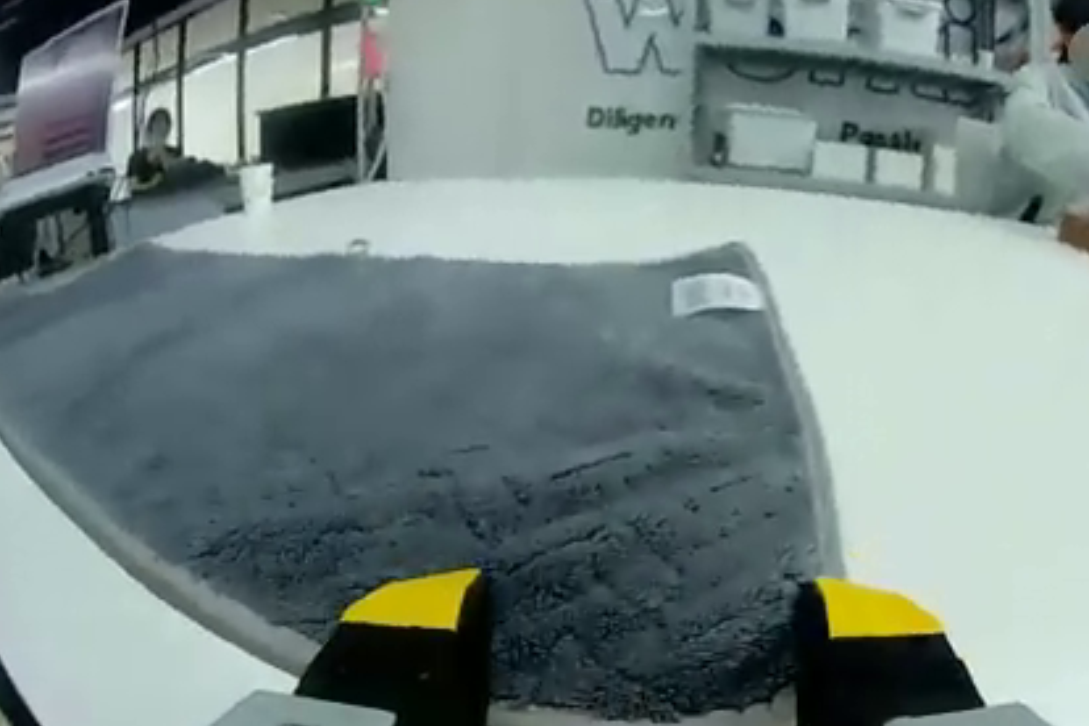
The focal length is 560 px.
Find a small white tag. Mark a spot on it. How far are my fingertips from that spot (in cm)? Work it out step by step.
Where the fingertips would meet: pixel (671, 556), depth: about 12.8 cm
Small white tag: pixel (698, 293), depth: about 31.6 cm
Forward = object depth - fingertip depth = 31.6 - 12.8 = 18.8 cm
Right of the fingertips: about 3.1 cm
Down from the fingertips: about -7.6 cm
Distance = sqrt(forward^2 + right^2 + down^2) = sqrt(18.8^2 + 3.1^2 + (-7.6)^2) = 20.5 cm
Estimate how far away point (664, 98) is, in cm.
257.4
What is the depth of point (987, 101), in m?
2.213
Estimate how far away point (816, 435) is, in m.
0.188
